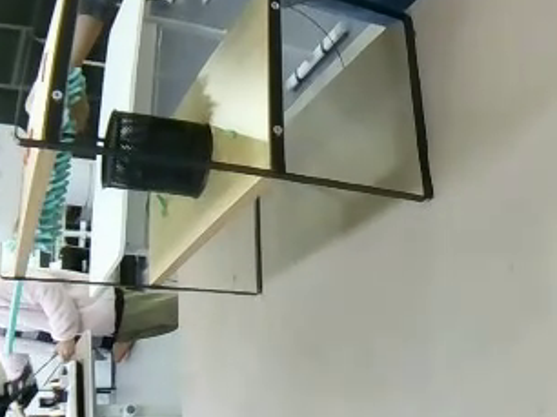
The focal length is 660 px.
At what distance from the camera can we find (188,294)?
1251 mm

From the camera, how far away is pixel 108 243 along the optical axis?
2.248 m

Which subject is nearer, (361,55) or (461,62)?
(461,62)

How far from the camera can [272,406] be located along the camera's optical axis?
861 mm

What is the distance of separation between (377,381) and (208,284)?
0.554 m

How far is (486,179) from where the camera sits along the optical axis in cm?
52.8

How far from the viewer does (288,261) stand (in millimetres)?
856

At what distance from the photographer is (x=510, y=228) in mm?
496

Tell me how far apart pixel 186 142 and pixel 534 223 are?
0.349 metres

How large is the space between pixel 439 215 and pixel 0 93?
633.1 cm

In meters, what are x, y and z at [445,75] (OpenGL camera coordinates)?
(0.154, 0.128, -0.599)

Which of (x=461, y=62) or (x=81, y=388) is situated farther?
(x=81, y=388)

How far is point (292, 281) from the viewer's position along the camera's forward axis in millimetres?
842

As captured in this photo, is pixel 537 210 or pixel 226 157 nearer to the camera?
pixel 537 210

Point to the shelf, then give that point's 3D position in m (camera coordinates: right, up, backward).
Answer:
(224,104), at (-0.055, 0.104, -0.653)

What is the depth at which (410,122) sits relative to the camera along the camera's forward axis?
0.640 m

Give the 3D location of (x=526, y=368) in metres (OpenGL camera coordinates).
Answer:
(0.187, -0.119, -0.458)

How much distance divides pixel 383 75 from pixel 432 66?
86 millimetres
